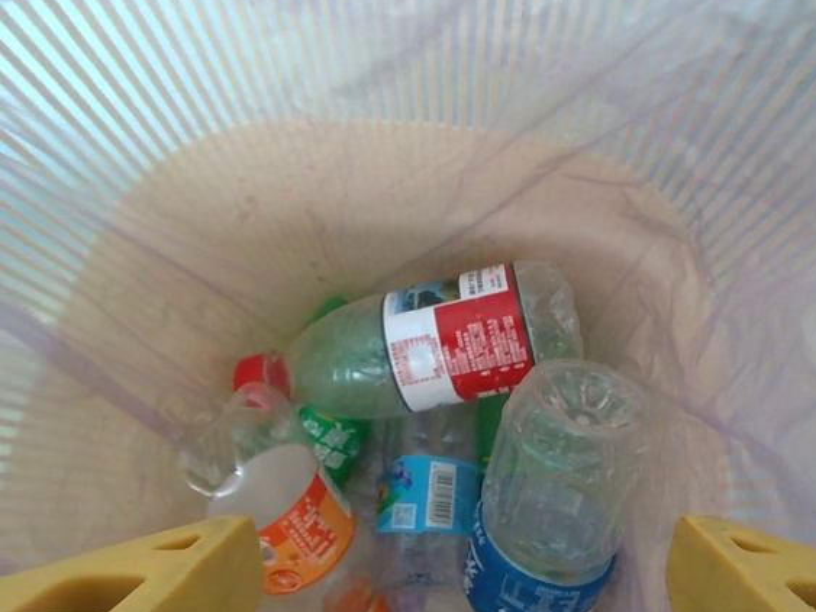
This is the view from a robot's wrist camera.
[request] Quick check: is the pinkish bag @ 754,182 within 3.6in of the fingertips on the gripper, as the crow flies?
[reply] No
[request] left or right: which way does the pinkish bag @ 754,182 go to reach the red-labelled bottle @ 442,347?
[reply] Left
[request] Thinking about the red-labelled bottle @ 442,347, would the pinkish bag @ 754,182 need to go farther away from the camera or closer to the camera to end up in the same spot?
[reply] Farther
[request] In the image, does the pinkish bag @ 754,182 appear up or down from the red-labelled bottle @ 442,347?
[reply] Up
